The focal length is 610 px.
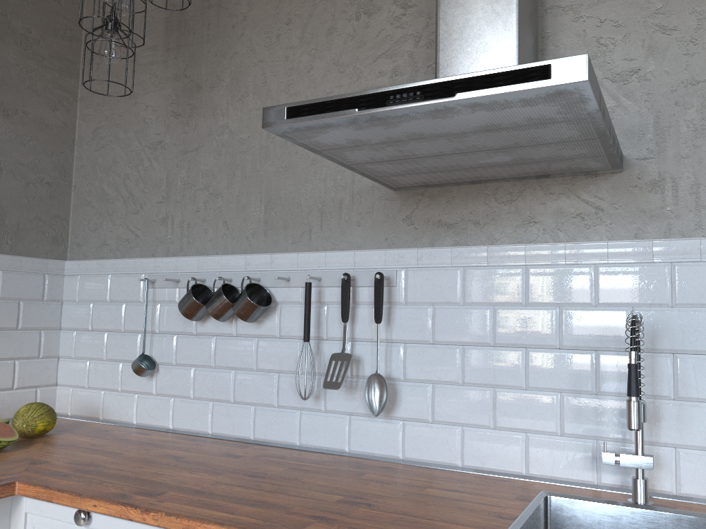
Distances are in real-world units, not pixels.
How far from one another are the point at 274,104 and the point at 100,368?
1.29 m

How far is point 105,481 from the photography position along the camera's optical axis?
5.20 feet

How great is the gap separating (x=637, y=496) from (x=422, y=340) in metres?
0.72

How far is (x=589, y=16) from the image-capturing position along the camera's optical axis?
5.90 ft

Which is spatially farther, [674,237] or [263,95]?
[263,95]

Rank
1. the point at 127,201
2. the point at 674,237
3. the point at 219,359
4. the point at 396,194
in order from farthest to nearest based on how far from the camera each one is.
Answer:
the point at 127,201 → the point at 219,359 → the point at 396,194 → the point at 674,237

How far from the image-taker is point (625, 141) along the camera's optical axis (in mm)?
1721

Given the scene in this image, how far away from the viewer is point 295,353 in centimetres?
209

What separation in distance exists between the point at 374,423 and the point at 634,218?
99 centimetres

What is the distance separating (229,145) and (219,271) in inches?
19.5

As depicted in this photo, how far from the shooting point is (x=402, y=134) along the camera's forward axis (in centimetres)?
141

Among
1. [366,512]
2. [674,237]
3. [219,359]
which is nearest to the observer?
[366,512]

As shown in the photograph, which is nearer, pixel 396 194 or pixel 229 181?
pixel 396 194

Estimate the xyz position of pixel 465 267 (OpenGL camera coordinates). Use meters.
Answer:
(0.26, -0.01, -1.86)

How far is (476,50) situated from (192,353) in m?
1.48

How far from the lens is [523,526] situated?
1.34m

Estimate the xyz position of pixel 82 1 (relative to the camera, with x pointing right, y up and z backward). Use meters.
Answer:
(-0.88, 0.78, -1.80)

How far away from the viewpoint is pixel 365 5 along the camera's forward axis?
7.05 ft

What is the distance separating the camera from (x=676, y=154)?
5.45 ft

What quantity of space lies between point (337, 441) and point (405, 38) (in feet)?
4.47

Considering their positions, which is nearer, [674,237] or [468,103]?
[468,103]

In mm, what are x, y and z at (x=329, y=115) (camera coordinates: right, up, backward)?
(-108, 321, -1314)

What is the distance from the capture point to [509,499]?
4.91 feet
